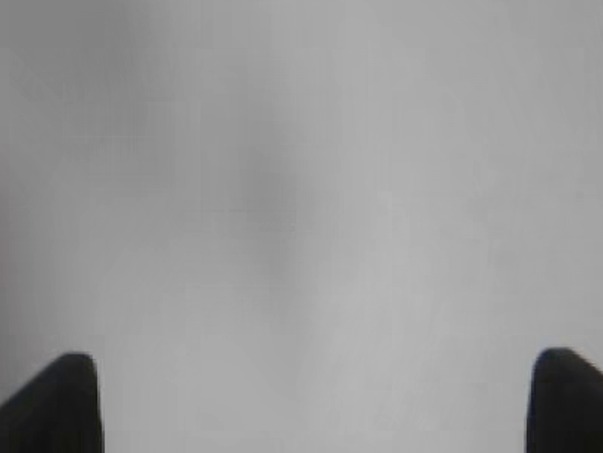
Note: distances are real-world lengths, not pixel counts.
Operator: Between the point at (x=285, y=50) and the point at (x=264, y=432), how far is it? Roughly is fine. Tell me briefly.
Robot: 156 mm or so.
Operator: How far does the point at (x=270, y=147) lie from the point of view of this shot? Roughly is fine. Tell me briefly.
Robot: 296 mm, roughly.
Operator: How far is the point at (x=157, y=374) from where the picture was taken? Roughly is fine. Tell me briefly.
Robot: Roughly 300 mm from the viewpoint.
